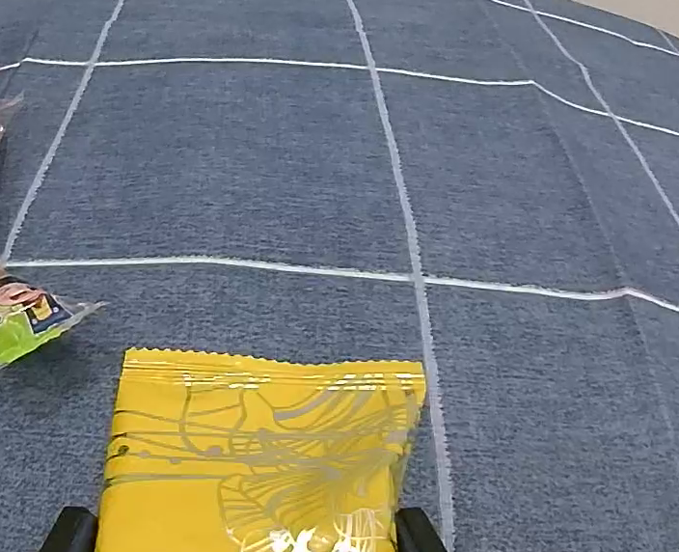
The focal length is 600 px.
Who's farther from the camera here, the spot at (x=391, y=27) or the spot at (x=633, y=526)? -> the spot at (x=391, y=27)
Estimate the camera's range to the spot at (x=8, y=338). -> ~11.7cm
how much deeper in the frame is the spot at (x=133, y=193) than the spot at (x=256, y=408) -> ~6.2cm
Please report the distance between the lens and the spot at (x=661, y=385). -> ~16.0cm
